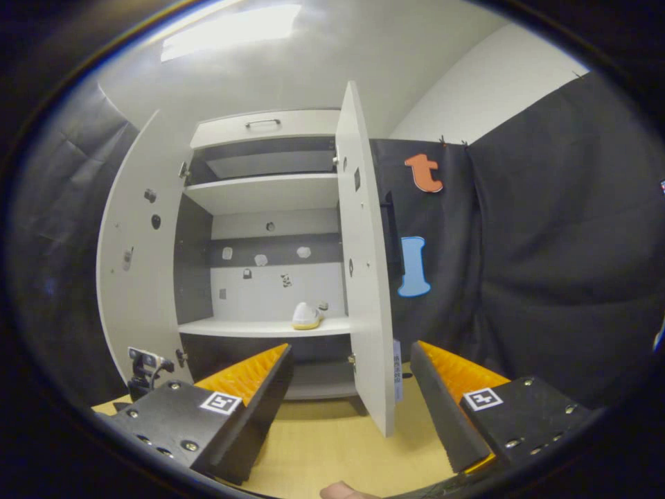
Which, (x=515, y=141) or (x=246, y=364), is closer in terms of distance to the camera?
(x=246, y=364)

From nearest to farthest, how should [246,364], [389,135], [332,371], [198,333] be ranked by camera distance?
1. [246,364]
2. [198,333]
3. [332,371]
4. [389,135]

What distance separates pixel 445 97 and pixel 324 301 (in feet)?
7.196

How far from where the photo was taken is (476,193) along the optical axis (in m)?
1.055

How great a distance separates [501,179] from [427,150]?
0.506 m

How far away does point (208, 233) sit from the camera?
2.539ft

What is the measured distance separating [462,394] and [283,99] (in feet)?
8.427

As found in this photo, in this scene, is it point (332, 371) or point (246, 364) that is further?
point (332, 371)

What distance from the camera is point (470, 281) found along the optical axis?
0.981 metres

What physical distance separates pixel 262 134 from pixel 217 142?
160 millimetres

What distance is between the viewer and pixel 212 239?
788mm

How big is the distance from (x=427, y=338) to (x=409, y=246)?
0.521 meters

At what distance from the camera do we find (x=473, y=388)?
2.79 inches

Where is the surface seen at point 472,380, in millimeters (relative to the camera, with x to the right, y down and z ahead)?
(70, 75, 77)

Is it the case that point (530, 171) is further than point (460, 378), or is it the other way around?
point (530, 171)

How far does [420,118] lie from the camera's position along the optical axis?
186.6 centimetres

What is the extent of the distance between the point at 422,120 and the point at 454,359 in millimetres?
2512

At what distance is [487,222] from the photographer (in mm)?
980

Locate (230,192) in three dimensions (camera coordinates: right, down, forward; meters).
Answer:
(-0.329, -0.207, 0.639)

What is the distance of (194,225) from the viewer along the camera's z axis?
26.00 inches

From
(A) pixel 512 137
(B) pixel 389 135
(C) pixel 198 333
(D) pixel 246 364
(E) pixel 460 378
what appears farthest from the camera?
(B) pixel 389 135

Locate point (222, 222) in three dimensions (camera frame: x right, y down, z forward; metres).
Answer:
(-0.439, -0.124, 0.805)

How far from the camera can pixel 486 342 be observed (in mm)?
885
